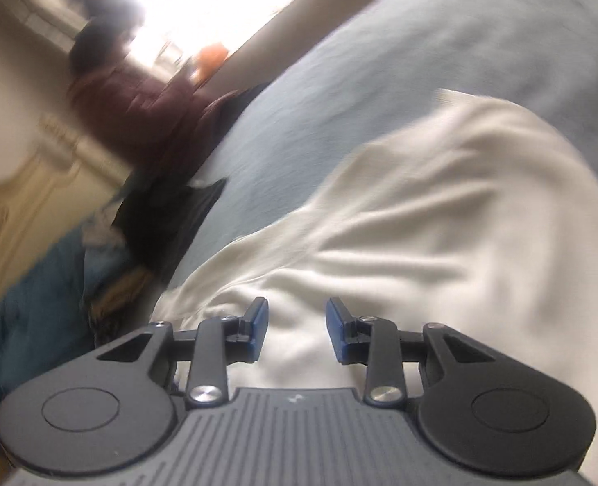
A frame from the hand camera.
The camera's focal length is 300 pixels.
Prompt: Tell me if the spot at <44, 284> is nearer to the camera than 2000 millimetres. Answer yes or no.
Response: yes

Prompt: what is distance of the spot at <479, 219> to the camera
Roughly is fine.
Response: roughly 160 millimetres

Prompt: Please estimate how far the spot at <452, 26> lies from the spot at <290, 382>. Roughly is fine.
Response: roughly 457 millimetres

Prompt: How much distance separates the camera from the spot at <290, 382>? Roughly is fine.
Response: roughly 193 millimetres

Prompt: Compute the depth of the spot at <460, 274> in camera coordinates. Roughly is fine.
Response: roughly 154 millimetres

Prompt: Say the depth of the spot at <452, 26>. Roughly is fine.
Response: roughly 301 millimetres

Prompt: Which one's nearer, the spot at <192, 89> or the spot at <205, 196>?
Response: the spot at <205, 196>

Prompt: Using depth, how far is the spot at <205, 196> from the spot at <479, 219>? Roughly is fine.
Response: roughly 536 millimetres

